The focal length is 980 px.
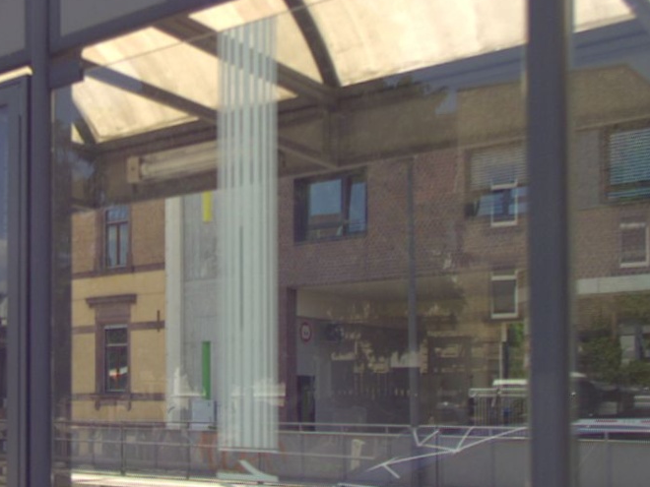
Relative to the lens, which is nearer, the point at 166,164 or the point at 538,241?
the point at 538,241

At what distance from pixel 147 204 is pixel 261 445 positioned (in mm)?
653

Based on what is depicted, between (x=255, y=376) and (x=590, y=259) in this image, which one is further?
(x=255, y=376)

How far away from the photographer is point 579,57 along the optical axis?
2081 mm

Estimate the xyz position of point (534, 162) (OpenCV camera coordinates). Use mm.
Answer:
(376, -140, 2045)

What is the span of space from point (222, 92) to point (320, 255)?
1.53ft

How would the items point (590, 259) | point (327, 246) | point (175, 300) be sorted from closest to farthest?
point (590, 259), point (327, 246), point (175, 300)

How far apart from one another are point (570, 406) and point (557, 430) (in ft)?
0.17

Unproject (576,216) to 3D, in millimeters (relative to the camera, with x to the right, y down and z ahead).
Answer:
(445, -40, 2009)

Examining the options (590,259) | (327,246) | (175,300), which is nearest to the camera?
(590,259)

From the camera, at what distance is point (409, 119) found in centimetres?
420

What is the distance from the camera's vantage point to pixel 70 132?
2.79 meters

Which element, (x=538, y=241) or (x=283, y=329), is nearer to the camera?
(x=538, y=241)

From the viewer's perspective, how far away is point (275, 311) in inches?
93.0

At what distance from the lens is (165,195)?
2441 millimetres

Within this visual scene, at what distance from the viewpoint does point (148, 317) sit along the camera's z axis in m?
2.48

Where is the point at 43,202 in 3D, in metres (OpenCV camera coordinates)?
(-0.79, -0.12, 2.71)

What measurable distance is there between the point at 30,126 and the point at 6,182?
7.7 inches

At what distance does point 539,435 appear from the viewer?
6.22 feet

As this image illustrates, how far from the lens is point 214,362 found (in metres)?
2.33

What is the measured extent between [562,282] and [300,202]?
0.64 meters

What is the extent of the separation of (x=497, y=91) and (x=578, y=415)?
2297mm

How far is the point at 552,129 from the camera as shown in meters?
2.09
